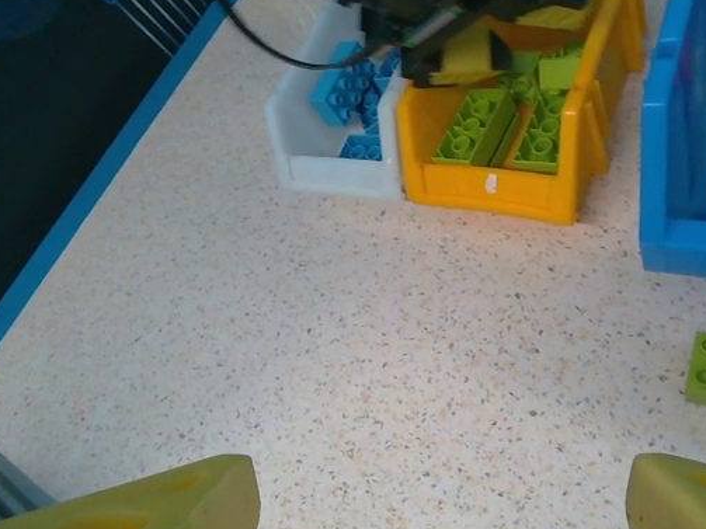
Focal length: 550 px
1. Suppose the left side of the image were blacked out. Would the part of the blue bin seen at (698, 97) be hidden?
no
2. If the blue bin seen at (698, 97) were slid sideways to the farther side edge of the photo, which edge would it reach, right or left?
left
